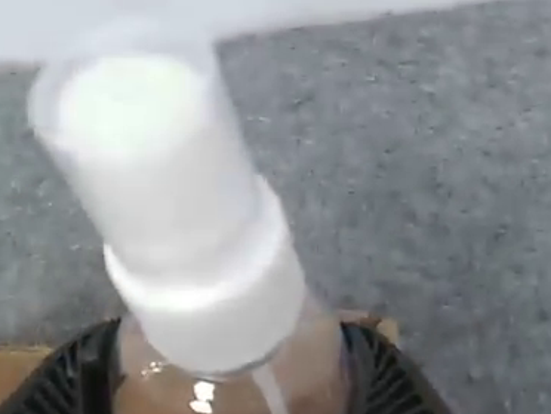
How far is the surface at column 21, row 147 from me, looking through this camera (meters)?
0.323
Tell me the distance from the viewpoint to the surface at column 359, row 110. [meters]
0.310
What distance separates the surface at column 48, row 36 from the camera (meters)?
0.316
